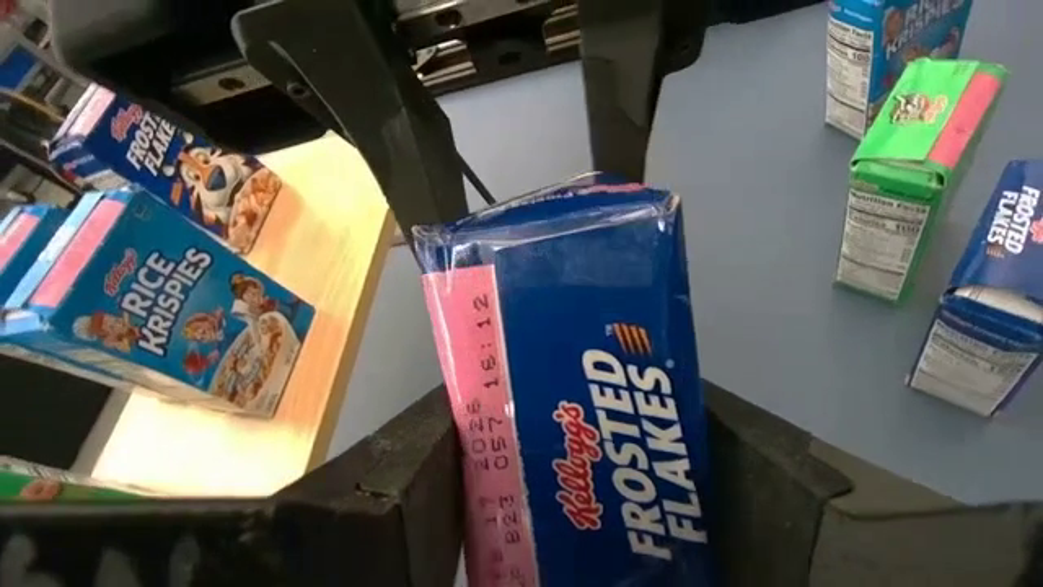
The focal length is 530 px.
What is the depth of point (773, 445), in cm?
7.1
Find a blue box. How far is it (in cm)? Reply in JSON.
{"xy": [139, 304], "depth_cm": 24.0}
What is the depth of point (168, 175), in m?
0.349
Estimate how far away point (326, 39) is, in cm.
10.6
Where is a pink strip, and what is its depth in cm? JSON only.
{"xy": [462, 294], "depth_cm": 7.9}
